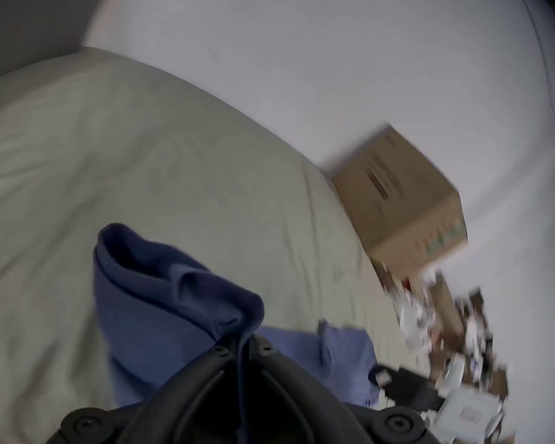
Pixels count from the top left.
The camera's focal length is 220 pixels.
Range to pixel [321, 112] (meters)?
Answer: 1.028 m
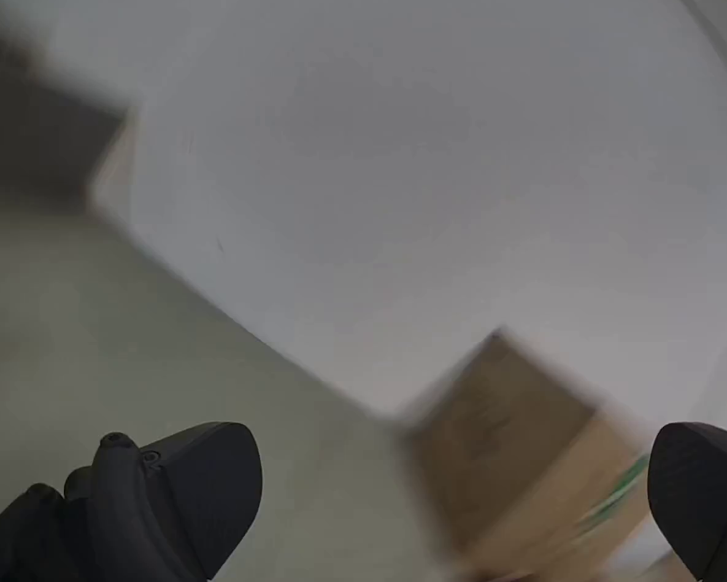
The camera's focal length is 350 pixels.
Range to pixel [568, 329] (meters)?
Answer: 1.166 m
